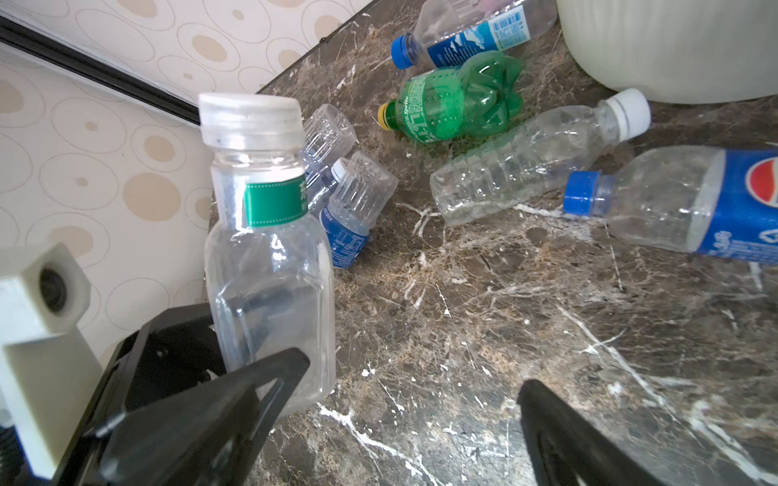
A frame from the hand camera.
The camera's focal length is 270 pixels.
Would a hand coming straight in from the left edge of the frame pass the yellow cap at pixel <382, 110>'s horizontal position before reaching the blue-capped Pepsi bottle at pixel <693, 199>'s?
yes
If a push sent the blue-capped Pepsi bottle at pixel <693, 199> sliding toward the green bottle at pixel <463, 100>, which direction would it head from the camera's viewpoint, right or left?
left
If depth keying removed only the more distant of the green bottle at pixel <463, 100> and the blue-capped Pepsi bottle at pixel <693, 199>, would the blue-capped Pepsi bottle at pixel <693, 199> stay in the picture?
yes
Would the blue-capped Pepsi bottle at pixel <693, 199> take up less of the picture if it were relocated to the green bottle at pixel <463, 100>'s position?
yes
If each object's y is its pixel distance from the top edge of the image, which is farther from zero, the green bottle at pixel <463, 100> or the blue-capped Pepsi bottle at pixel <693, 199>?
the blue-capped Pepsi bottle
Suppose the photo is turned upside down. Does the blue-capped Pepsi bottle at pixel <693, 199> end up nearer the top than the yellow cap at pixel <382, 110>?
yes
